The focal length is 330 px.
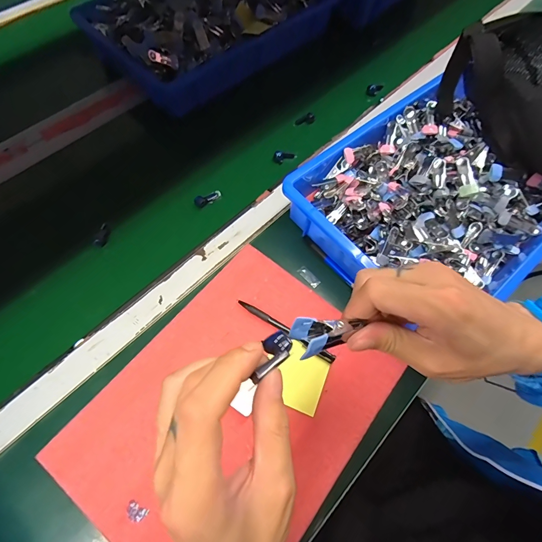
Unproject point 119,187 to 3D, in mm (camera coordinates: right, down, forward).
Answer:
(-421, -231, 904)

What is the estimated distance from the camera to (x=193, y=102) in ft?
1.896

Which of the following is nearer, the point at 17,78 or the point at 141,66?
the point at 141,66

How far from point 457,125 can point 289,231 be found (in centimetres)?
29.6

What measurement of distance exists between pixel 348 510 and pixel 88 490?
309 mm

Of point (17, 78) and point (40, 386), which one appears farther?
point (17, 78)

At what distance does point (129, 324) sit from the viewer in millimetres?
424

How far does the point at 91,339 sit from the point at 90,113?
409 mm

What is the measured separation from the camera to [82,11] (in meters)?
0.589

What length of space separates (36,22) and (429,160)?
88.9 centimetres

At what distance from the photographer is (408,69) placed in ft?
2.524

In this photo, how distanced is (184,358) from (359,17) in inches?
29.22

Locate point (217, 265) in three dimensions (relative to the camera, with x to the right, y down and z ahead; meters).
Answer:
(-0.076, -0.008, 0.466)

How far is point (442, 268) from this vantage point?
219 millimetres

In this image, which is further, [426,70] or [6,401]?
[426,70]

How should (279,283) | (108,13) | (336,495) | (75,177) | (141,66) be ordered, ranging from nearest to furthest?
(336,495) → (279,283) → (141,66) → (108,13) → (75,177)

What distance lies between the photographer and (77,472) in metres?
0.344

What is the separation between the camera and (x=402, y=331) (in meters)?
0.223

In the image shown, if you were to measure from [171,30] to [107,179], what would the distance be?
48.0 centimetres

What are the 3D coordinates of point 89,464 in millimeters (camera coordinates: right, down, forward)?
(-194, 206, 348)

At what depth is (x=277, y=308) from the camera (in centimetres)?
43.4

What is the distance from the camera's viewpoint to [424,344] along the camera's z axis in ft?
0.717

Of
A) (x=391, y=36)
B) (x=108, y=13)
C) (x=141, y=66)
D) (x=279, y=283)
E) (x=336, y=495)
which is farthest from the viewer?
(x=391, y=36)
